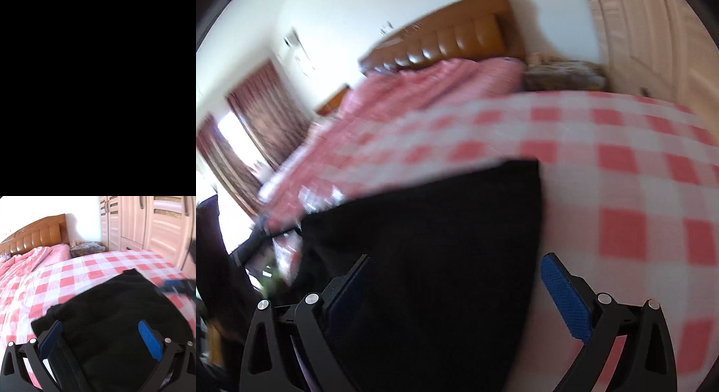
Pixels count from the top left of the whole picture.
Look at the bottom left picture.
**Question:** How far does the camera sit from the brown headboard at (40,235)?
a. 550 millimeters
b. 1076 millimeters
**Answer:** b

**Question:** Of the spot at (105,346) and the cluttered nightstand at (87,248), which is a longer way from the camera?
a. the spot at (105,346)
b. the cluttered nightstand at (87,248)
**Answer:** b

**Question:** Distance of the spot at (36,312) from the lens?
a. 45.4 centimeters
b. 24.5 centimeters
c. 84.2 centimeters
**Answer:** b

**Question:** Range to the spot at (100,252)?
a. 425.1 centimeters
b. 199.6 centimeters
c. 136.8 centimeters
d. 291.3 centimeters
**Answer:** c

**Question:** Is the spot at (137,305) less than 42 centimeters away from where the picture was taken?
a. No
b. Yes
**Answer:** b

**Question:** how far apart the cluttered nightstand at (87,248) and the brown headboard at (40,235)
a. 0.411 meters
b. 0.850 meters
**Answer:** b

